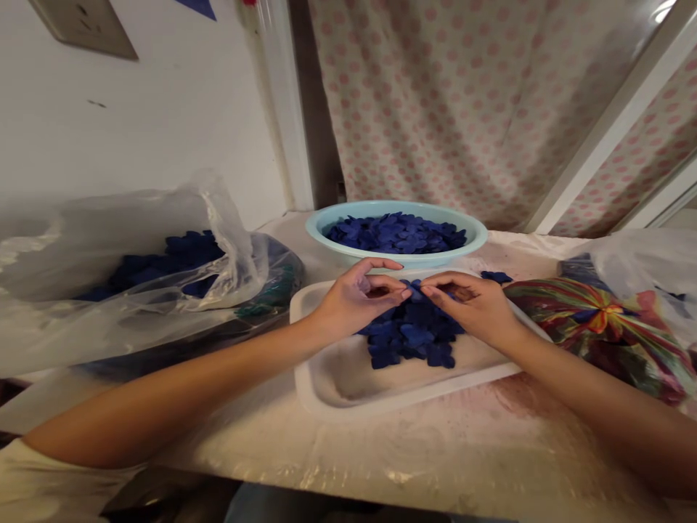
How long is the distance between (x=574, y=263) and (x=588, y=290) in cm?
16.3

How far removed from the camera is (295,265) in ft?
1.263

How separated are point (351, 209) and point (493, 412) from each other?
48.9 centimetres

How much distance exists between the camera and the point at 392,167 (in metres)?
0.726

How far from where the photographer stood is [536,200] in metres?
0.671

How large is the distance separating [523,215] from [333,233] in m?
0.701

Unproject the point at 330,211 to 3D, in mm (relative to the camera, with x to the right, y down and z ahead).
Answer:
(-35, -142, 497)

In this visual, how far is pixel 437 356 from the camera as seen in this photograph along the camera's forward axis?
28.4 cm

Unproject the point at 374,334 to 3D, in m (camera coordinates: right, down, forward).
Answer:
(0.037, 0.135, 0.312)

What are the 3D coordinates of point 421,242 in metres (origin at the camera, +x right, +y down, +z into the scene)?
(0.134, -0.045, 0.401)

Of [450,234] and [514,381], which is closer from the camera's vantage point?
[514,381]

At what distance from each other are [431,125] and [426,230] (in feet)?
1.577

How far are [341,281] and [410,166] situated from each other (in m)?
0.670

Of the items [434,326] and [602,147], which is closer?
[434,326]

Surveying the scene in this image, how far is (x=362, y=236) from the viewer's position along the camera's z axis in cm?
46.8

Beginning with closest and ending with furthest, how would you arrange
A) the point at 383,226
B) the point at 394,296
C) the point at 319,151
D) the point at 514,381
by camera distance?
the point at 394,296, the point at 514,381, the point at 383,226, the point at 319,151

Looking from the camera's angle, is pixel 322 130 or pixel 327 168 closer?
pixel 322 130

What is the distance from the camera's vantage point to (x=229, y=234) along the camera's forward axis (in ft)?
0.895

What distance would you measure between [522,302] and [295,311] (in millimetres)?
307

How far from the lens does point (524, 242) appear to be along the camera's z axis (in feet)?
1.929

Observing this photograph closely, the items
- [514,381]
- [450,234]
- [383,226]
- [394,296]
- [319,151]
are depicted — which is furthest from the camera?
[319,151]

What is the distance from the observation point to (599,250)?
0.315m

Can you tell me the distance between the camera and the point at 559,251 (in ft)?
1.755
